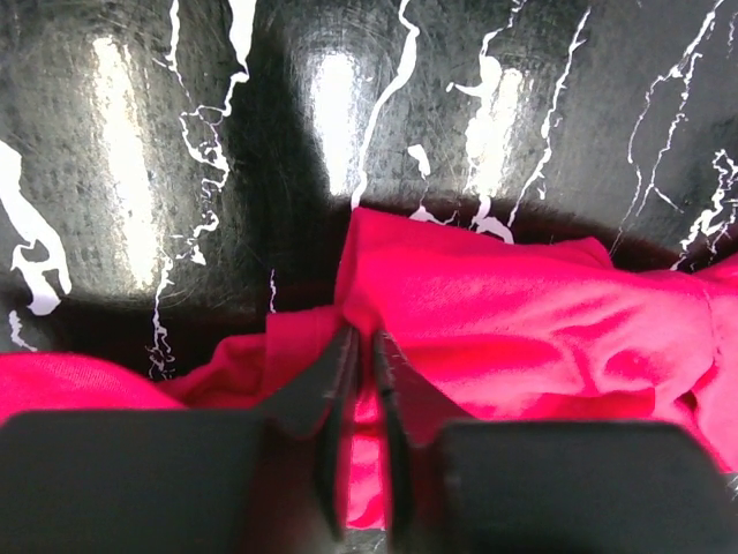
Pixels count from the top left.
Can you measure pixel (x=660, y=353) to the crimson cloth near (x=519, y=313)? 0.074 metres.
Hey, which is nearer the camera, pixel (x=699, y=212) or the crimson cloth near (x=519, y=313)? The crimson cloth near (x=519, y=313).
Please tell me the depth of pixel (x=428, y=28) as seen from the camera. 0.118 metres.
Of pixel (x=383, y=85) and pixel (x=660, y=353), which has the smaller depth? Pixel (x=383, y=85).
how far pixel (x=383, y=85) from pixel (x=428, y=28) 0.018 metres.
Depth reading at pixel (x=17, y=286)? 0.127 metres.
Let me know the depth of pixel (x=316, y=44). 0.113 metres.
